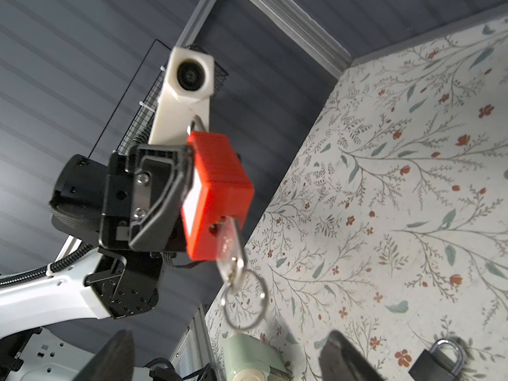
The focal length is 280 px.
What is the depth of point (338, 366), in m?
0.09
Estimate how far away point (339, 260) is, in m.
0.43
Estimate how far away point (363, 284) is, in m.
0.38
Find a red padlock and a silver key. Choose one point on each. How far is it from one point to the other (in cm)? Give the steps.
Red padlock: at (217, 193), depth ≈ 10.7 cm
Silver key: at (230, 251), depth ≈ 10.6 cm
Difference across the image ≈ 2.1 cm
Depth difference = 10.7 - 10.6 = 0.1 cm
Distance = √(difference across the image² + depth difference²) = √(2.1² + 0.1²) = 2.1 cm
